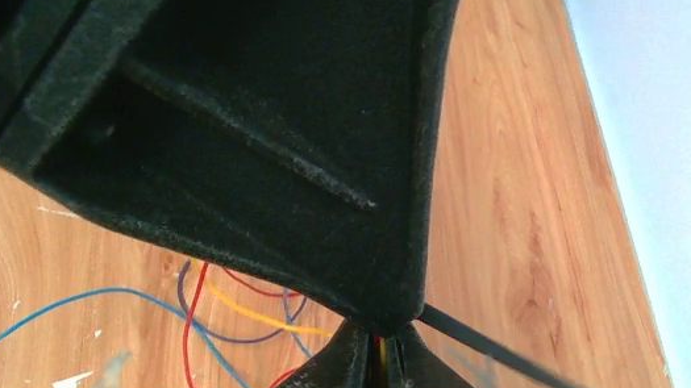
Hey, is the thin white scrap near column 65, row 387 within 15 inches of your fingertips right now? Yep
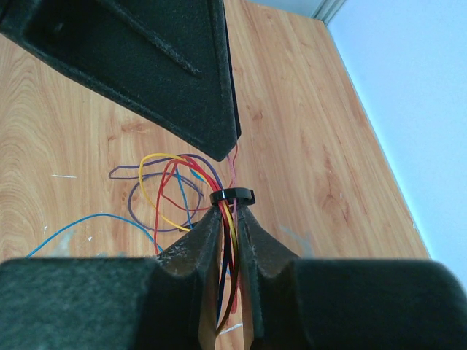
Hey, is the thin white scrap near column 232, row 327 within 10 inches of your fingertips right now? Yep
